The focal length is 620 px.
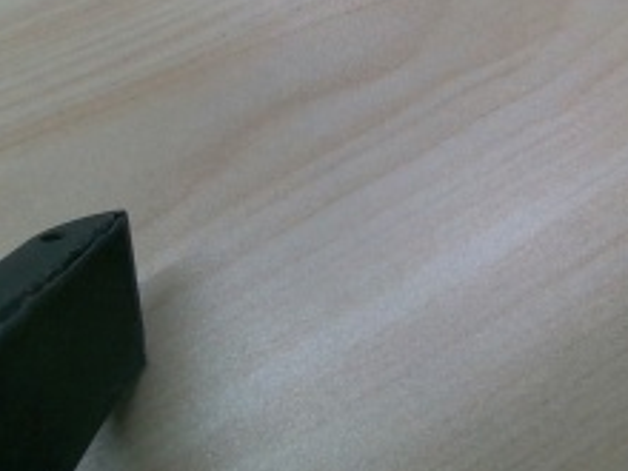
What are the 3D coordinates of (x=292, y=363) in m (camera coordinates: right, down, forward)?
(-0.003, 0.020, 0.099)

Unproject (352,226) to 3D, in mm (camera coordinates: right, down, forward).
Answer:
(7, -2, 106)

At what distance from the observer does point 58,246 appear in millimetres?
76

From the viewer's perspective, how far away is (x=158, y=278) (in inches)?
4.18

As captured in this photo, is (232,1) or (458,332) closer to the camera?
(458,332)

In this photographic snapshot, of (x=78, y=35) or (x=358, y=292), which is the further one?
(x=78, y=35)

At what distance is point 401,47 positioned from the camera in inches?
4.74

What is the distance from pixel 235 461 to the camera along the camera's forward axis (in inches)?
3.70

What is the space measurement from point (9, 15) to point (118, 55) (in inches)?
1.07

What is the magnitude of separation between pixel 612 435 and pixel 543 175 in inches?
1.73

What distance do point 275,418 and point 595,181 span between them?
0.221ft

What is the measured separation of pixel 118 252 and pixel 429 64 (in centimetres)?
7.0

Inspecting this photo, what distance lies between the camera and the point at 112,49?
0.414 feet

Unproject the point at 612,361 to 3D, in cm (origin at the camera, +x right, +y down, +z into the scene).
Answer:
(4.7, 2.0, 9.4)

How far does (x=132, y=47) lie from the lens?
0.13m

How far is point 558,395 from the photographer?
0.09m

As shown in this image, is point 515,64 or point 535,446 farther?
point 515,64

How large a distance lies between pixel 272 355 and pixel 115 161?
47mm

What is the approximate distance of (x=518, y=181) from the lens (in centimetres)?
10.7

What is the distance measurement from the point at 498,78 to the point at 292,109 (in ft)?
0.13

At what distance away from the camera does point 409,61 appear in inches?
4.68
